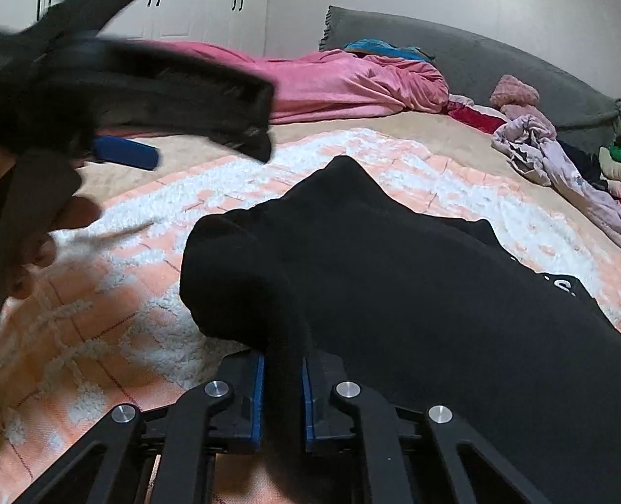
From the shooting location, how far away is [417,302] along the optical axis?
0.482ft

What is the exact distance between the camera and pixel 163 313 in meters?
0.147

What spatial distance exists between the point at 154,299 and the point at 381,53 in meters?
1.907

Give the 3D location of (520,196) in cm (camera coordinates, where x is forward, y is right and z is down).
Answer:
(42.0, 36.5, -9.5)

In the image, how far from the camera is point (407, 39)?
1.546 meters

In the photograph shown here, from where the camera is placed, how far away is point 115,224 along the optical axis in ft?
0.681

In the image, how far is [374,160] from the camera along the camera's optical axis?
1.397 ft

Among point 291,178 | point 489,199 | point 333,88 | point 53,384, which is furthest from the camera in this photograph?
point 333,88

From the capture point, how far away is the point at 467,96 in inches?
57.50

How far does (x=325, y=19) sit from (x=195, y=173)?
2.241 m

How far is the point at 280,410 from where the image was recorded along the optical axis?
9.5cm

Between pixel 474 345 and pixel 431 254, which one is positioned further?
pixel 431 254

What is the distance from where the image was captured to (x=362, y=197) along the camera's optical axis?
0.731 ft

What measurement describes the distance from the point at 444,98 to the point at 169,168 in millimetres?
1492

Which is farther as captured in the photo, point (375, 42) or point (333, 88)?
point (375, 42)

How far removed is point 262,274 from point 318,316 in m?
0.038

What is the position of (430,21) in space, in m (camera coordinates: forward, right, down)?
(1.489, 0.873, -1.572)

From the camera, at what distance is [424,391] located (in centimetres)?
11.1

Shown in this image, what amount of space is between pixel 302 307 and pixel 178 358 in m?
0.066

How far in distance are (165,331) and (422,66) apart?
161.1 cm

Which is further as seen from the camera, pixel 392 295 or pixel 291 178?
pixel 291 178

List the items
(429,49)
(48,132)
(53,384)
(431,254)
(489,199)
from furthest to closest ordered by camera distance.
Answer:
(429,49)
(489,199)
(431,254)
(53,384)
(48,132)

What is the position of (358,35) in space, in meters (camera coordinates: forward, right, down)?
(1.687, 0.374, -1.517)
